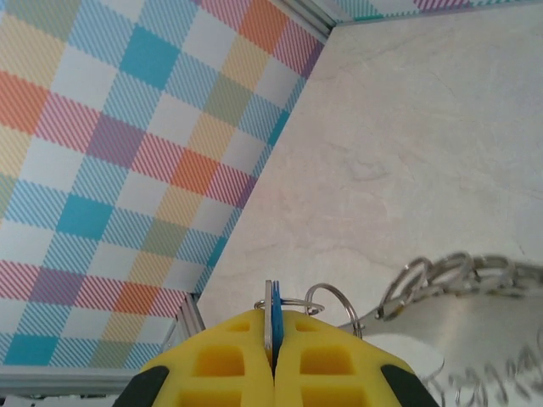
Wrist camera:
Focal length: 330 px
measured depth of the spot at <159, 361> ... 66 mm
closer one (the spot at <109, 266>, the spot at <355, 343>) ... the spot at <355, 343>
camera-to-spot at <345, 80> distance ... 610 mm
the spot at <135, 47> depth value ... 614 mm
